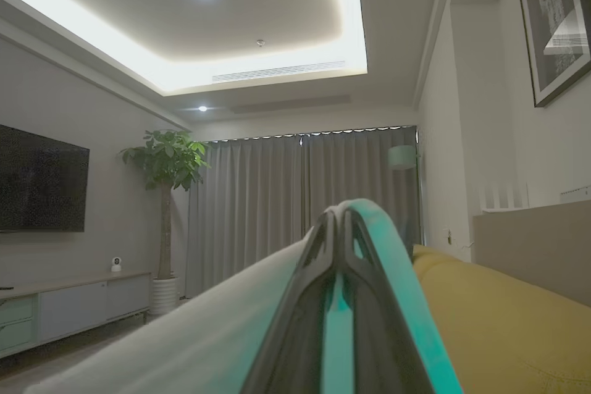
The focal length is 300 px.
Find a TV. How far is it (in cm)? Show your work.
Location: (10, 178)
Opposite edges: (14, 232), (15, 129)
Size in the image = sqrt((15 - 14)^2 + (232 - 129)^2) = 103 px
True size ≈ 72.3 cm
Distance = focal length * true size / size in the image = 300 * 72.3 / 103 = 210.6 cm
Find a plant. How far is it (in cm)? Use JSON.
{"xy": [167, 160], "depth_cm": 329.6}
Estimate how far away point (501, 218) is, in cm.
123.4
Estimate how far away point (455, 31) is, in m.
1.813
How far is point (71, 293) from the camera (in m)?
2.115
